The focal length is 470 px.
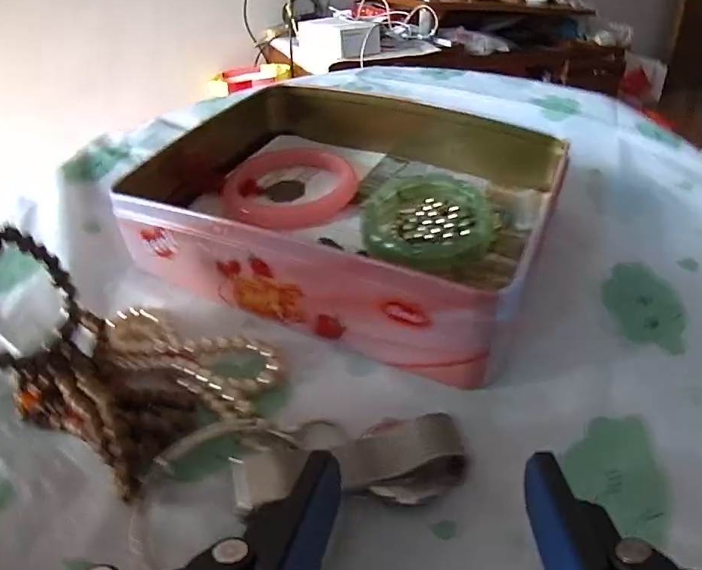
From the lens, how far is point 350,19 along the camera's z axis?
45.93 inches

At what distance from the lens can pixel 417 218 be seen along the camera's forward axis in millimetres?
220

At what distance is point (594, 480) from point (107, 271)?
0.809 ft

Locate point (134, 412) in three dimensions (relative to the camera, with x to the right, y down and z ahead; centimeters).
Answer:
(-7.8, 4.2, 14.8)

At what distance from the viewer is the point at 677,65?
233.6cm

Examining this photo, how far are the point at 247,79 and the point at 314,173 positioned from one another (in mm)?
1208

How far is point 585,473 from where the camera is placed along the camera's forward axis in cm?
13.2

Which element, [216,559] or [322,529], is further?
[322,529]

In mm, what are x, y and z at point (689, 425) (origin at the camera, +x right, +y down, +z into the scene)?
(129, 52, 138)

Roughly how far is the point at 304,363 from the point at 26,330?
0.149m

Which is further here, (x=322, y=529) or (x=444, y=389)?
(x=444, y=389)

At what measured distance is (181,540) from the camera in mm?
127

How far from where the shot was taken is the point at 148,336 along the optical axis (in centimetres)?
18.8

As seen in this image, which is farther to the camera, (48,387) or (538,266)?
(538,266)

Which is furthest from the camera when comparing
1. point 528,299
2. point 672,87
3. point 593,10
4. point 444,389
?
point 672,87

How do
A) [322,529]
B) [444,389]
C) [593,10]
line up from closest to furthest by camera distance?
[322,529]
[444,389]
[593,10]

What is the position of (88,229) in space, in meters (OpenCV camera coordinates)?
(-0.160, -0.038, 0.250)

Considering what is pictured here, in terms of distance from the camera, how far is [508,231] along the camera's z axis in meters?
0.230

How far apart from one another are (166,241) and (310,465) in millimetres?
136

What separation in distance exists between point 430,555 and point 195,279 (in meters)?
0.152

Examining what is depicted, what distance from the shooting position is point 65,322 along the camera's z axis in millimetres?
176

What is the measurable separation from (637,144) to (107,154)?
0.414 m

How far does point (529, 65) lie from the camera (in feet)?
4.745
